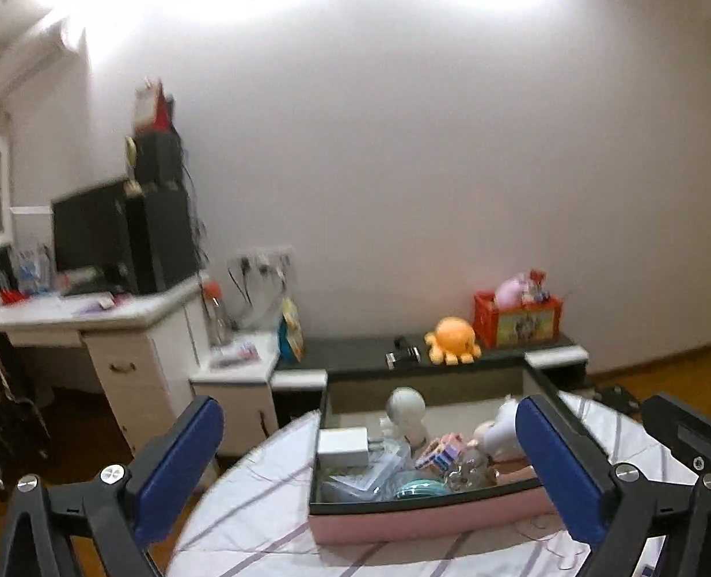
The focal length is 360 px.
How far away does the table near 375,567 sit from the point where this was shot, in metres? 0.229 metres.
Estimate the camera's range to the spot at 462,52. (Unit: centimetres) 118.3 centimetres.
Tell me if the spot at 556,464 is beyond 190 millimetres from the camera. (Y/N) N.
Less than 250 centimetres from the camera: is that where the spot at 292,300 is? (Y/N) Y.
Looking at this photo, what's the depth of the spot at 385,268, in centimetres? 142.0 centimetres.
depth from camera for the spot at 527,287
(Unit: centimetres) 128.1 centimetres.
